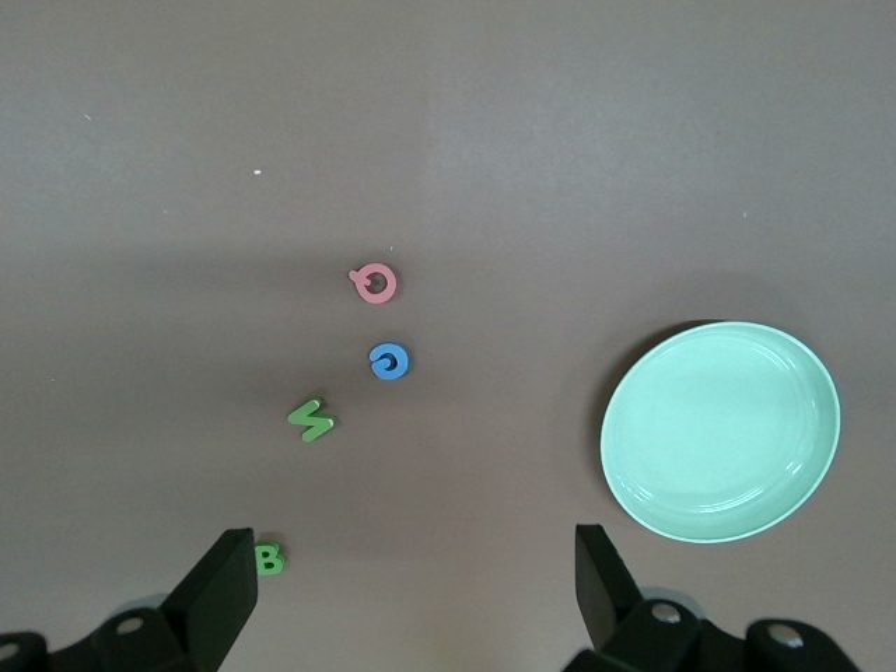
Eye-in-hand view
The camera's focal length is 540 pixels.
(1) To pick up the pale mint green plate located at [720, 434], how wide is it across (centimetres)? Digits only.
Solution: 19.4
